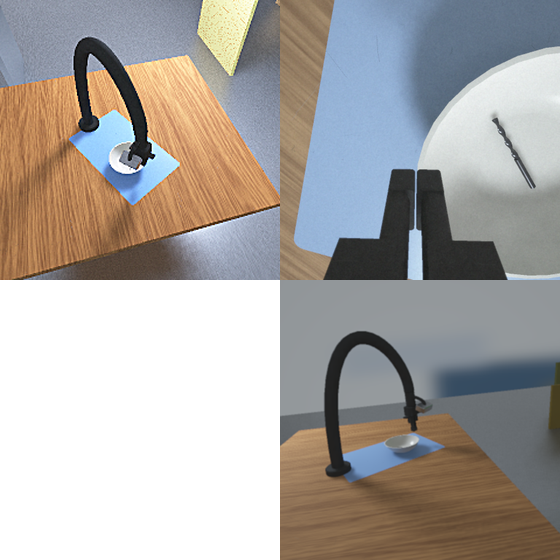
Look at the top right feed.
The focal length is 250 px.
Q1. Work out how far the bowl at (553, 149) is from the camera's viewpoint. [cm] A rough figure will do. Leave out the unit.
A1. 17

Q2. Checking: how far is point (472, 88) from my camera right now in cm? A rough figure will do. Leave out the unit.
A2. 12

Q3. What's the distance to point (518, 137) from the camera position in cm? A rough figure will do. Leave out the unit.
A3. 17

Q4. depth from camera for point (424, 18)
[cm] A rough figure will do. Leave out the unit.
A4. 15

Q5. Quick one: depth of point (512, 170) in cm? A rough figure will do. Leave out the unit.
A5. 18

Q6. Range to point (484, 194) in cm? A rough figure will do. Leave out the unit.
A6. 19

